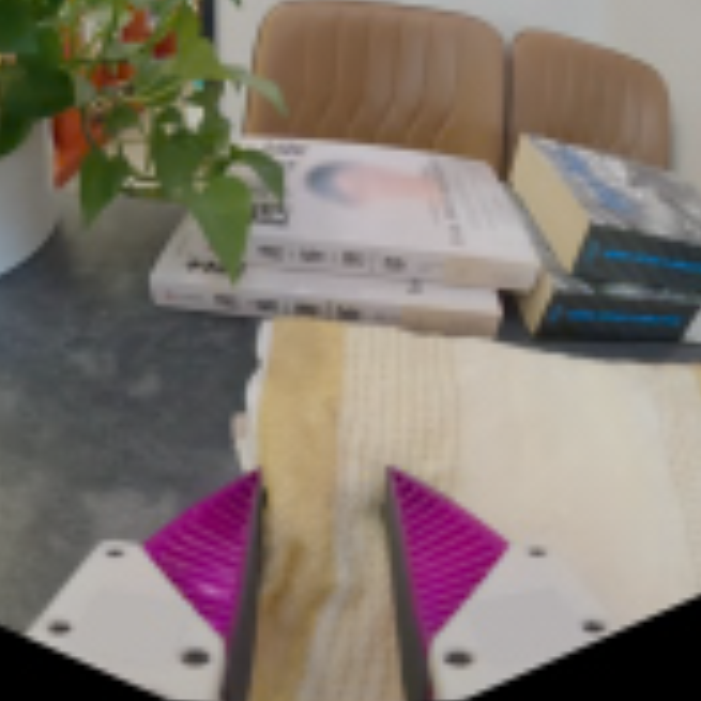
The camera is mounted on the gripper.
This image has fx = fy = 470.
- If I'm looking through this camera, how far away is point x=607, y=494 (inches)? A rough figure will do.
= 8
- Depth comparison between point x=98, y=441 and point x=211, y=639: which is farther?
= point x=98, y=441
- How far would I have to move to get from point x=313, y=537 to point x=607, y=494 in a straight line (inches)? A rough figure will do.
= 6
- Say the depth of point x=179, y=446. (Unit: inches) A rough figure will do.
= 8
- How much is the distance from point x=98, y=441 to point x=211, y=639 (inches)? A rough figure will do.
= 7
